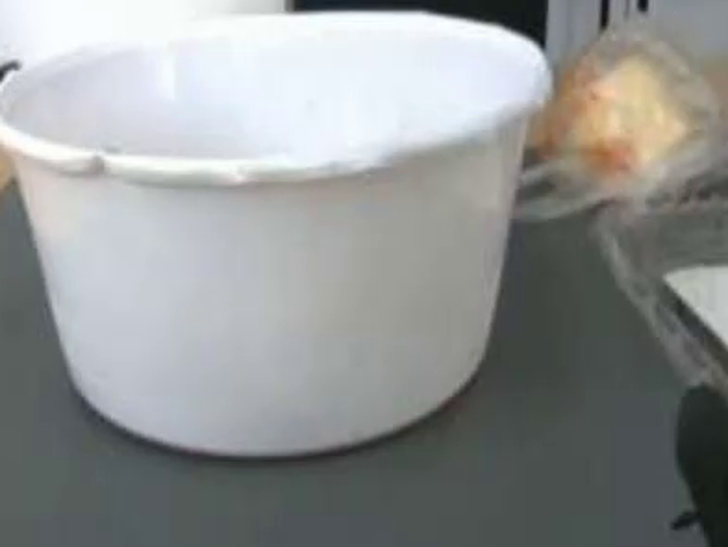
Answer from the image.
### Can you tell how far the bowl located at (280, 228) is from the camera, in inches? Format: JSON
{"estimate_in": 12}

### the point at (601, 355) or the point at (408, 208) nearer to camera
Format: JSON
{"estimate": "point at (408, 208)"}

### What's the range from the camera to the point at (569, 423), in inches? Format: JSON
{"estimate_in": 14}

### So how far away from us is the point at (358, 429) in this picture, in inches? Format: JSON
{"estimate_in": 13}

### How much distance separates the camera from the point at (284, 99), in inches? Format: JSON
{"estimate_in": 20}

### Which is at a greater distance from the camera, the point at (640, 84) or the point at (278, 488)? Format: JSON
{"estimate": "point at (640, 84)"}

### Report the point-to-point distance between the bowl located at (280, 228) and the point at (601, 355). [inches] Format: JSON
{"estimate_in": 7}

